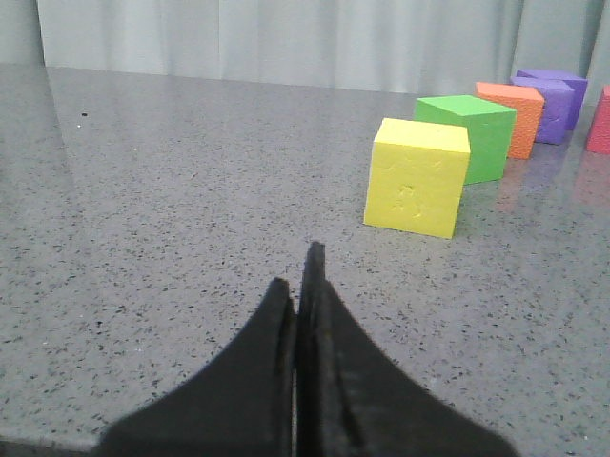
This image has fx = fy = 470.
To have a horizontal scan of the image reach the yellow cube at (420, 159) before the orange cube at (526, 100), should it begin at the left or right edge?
left
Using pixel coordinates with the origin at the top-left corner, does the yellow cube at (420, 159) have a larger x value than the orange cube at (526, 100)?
no
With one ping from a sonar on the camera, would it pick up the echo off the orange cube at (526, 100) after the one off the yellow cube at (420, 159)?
yes
